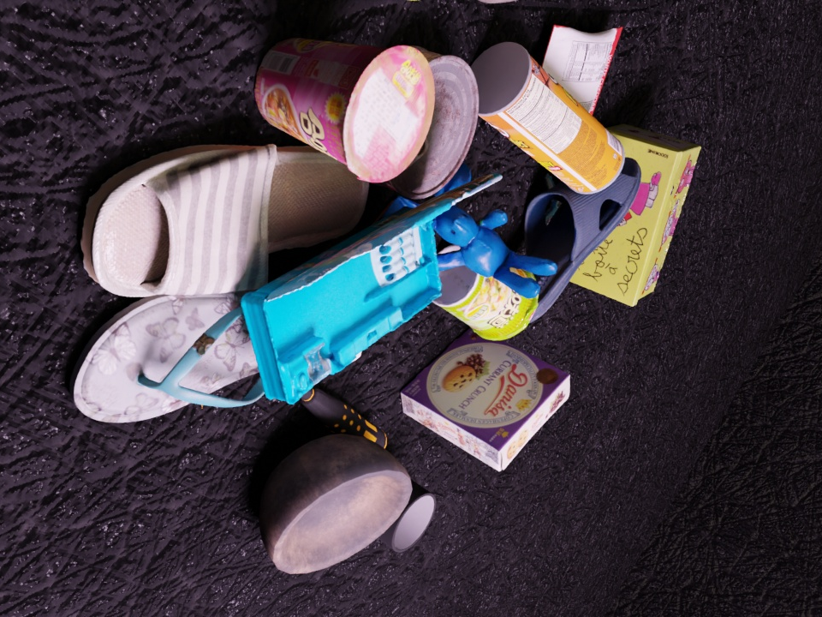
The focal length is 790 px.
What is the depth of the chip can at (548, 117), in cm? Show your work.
Opposite edges: (478, 56), (610, 185)
True size parallel to the image plane ≈ 19.4 cm
Size in the image = sqrt((610 - 478)^2 + (185 - 56)^2) = 185 px
Depth = focal length * true size / size in the image = 790 * 19.4 / 185 = 82.8 cm
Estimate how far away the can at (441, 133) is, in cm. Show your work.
Opposite edges: (454, 55), (418, 199)
True size parallel to the image plane ≈ 13.5 cm
Size in the image = sqrt((454 - 418)^2 + (199 - 55)^2) = 148 px
Depth = focal length * true size / size in the image = 790 * 13.5 / 148 = 72.1 cm
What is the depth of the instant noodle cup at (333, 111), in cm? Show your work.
Opposite edges: (256, 103), (434, 103)
True size parallel to the image plane ≈ 13.3 cm
Size in the image = 434 - 256 = 178 px
Depth = focal length * true size / size in the image = 790 * 13.3 / 178 = 59.0 cm
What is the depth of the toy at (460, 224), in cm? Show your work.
Opposite edges: (386, 211), (556, 270)
True size parallel to the image plane ≈ 18.2 cm
Size in the image = sqrt((556 - 386)^2 + (270 - 211)^2) = 180 px
Depth = focal length * true size / size in the image = 790 * 18.2 / 180 = 79.9 cm
